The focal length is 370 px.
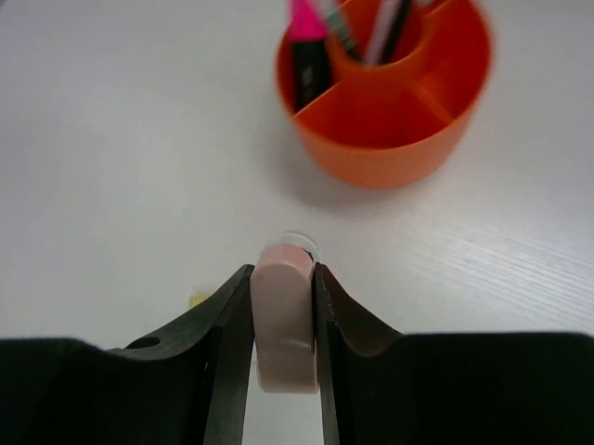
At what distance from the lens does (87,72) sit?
16.83 inches

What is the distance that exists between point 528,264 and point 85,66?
0.506 metres

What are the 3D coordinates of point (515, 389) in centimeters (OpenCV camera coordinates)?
(1.8, 1.4, 3.0)

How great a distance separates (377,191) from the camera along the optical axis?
1.052ft

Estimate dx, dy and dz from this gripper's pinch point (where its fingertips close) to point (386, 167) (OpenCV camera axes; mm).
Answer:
(66, -59, 104)

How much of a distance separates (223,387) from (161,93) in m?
0.389

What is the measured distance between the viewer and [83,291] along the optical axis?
355 mm

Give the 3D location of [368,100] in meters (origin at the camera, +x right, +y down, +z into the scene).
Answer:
(0.047, -0.085, 0.250)

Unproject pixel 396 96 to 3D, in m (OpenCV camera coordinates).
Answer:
(0.066, -0.086, 0.245)

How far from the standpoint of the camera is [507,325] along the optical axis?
0.274m

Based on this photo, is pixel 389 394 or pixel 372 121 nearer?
pixel 389 394

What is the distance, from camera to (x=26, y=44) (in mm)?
461

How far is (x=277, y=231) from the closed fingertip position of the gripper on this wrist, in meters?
0.182

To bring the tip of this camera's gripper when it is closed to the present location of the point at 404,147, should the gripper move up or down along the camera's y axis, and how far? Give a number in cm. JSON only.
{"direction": "up", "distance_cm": 6.7}

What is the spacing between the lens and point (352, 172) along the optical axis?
0.273m

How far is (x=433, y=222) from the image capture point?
0.997 feet

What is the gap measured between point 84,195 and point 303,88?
0.265 metres

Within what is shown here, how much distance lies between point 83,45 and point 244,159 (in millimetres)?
274

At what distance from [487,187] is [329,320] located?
267 mm

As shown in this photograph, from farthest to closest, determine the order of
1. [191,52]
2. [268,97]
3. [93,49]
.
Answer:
[93,49], [191,52], [268,97]

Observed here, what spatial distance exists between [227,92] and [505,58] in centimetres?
26.5

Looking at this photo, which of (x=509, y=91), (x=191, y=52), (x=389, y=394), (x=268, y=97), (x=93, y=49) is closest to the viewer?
(x=389, y=394)

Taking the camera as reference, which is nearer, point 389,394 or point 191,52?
point 389,394

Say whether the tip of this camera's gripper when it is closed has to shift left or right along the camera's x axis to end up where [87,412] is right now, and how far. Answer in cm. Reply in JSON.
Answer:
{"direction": "left", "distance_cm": 1.6}

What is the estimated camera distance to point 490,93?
1.056 ft

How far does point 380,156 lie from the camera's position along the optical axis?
0.236 metres

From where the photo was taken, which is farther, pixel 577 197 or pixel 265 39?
pixel 265 39
